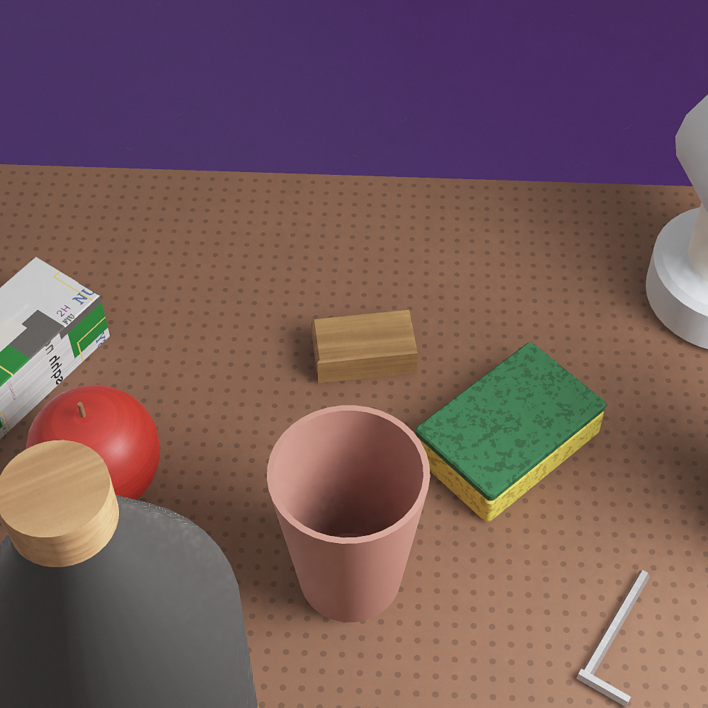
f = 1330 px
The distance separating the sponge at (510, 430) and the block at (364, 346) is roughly 9.8 centimetres.
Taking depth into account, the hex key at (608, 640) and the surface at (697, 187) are 24.6 centimetres apart.
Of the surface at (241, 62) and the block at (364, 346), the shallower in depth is the block at (364, 346).
